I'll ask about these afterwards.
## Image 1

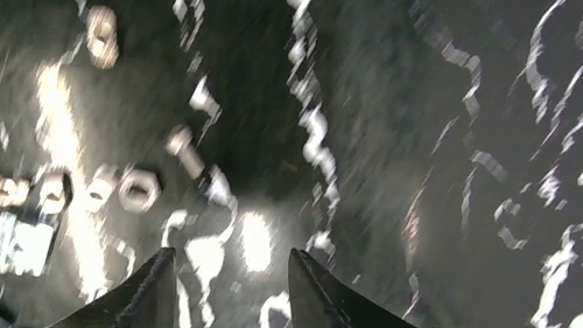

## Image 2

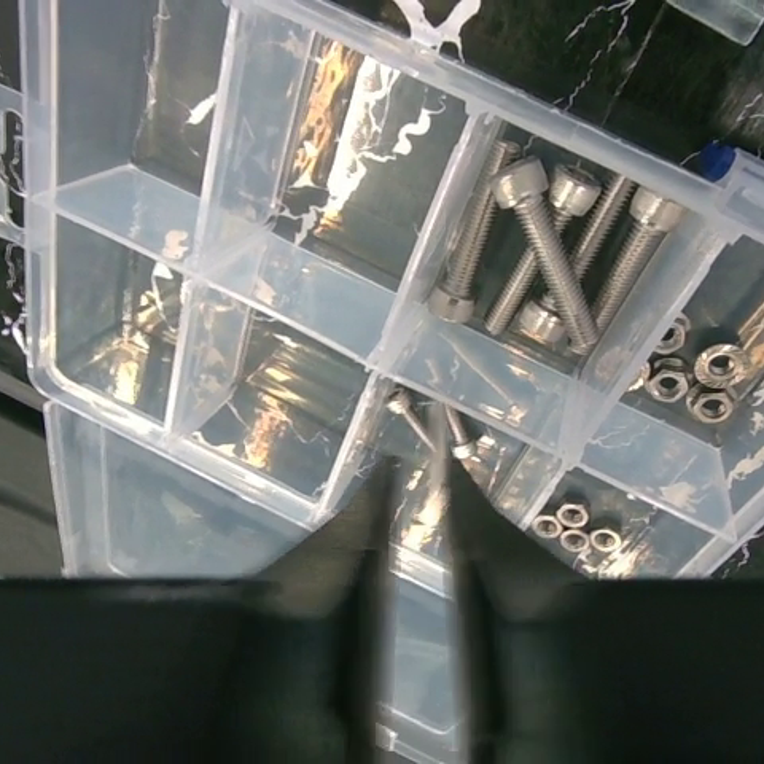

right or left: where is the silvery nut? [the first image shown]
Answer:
Left
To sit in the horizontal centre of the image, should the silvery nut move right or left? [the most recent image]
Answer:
Left
